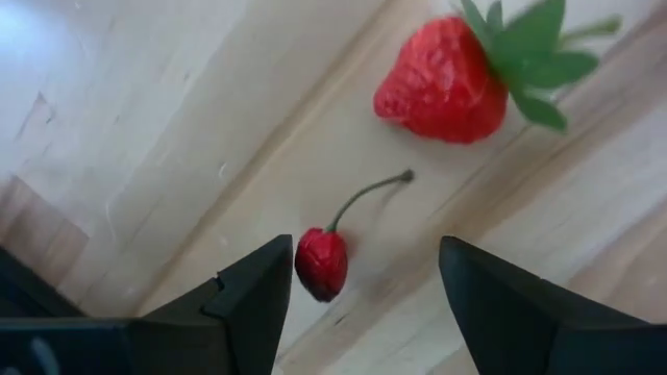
### sideways + vertical offset from gripper axis to the strawberry at (448, 78)
(in cm)
right 1.6 cm, up 5.3 cm

### If I wanted my jaws lined up with the small red cherry at (321, 263), how far would I slide sideways? (in cm)
left 1.4 cm

### What's the z-distance of the small red cherry at (321, 263) from the camera? (in cm)
about 9.9 cm

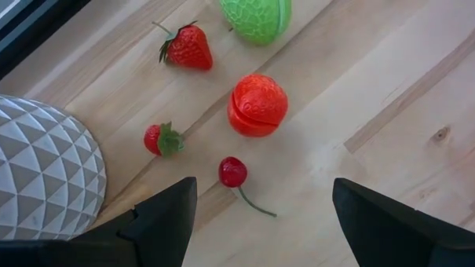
### sideways + vertical offset from gripper axis to the red ball at (257, 104)
(in cm)
left 0.0 cm, up 2.1 cm

### If I wanted my jaws lined up with the cherry at (232, 171), how far would I slide sideways? (in cm)
left 1.8 cm

### What's the z-distance of the red ball at (257, 104) from the camera? (in cm)
about 17.2 cm

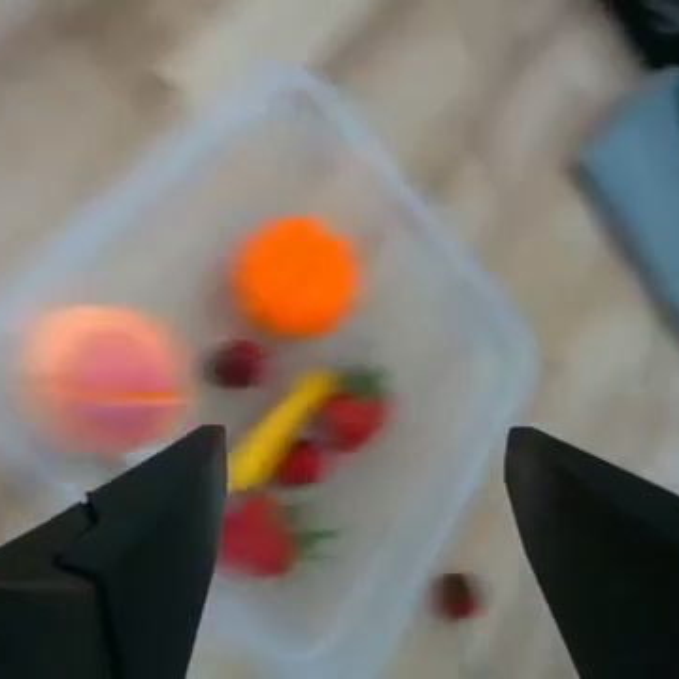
### If I wanted my jaws lined up with the pink ball at (102, 380), how far would I slide sideways? (in cm)
left 7.7 cm

### What's the z-distance of the orange ball at (293, 274) from the camera? (in cm)
about 24.2 cm

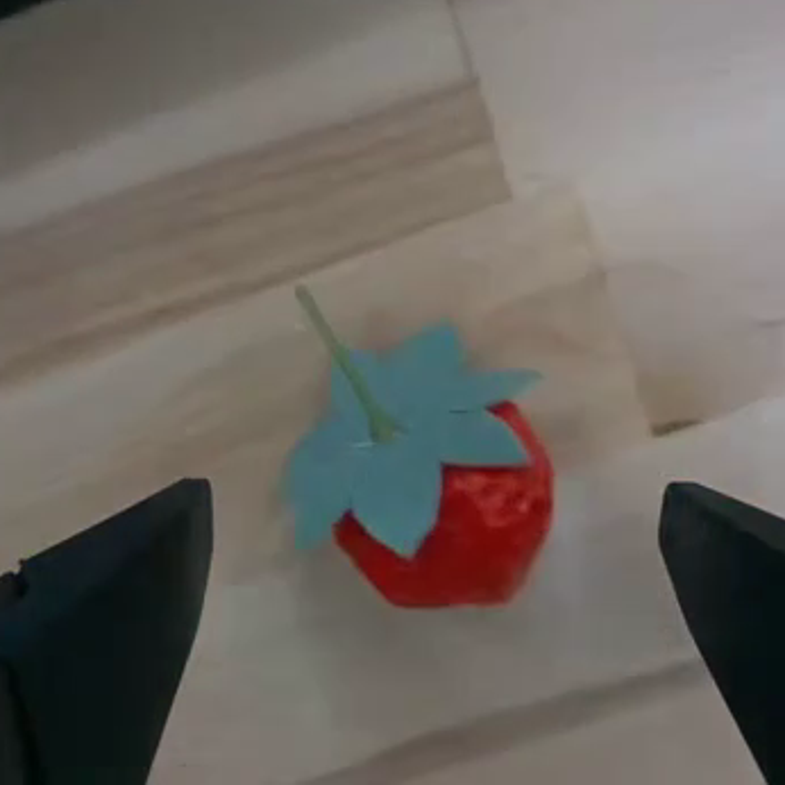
### What's the z-distance of the red toy strawberry at (436, 502) from the camera? (in cm)
about 8.8 cm

